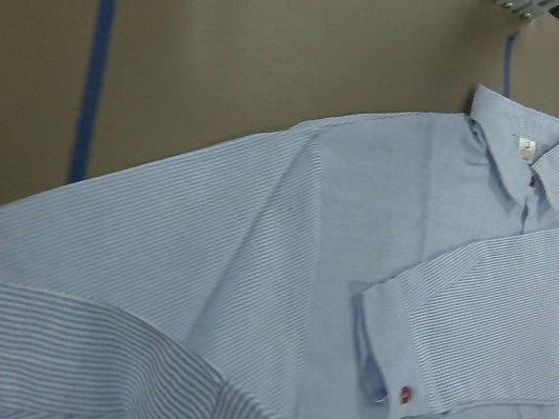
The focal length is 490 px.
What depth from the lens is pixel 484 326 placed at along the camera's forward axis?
44.2cm

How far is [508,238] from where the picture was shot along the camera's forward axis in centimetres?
47.8

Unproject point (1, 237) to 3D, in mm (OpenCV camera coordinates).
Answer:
(-149, 15, 263)

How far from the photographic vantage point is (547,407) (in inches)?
18.42

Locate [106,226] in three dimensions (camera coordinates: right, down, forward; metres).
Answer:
(-0.102, 0.010, 0.291)

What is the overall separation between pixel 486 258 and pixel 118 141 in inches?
13.51

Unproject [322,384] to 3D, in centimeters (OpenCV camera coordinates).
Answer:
(3.1, 12.7, 35.2)

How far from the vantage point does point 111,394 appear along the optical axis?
26.2cm

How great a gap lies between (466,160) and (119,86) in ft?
1.048

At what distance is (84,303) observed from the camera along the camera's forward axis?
0.807ft

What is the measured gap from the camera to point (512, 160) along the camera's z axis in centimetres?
49.0

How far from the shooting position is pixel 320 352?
1.167 feet

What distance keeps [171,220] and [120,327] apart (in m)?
0.095

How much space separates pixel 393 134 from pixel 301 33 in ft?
0.376

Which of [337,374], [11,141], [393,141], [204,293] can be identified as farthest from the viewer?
[393,141]

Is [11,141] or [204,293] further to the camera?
[204,293]

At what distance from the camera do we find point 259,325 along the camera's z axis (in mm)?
334

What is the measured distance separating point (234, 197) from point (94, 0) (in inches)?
5.93

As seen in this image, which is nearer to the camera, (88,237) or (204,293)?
(88,237)

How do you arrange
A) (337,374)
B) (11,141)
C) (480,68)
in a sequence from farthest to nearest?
(480,68), (337,374), (11,141)

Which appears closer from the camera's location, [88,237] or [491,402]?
[88,237]

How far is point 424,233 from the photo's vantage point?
0.422m

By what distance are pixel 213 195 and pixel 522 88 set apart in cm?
38.2
